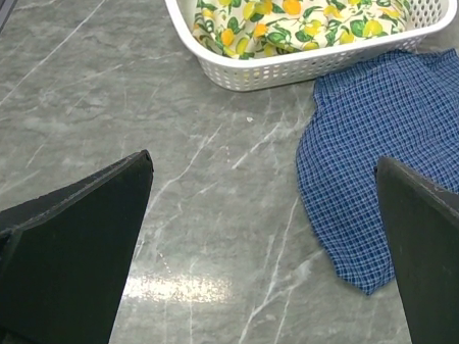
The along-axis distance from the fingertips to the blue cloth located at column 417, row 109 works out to 21.5 cm.
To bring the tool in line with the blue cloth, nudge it right.
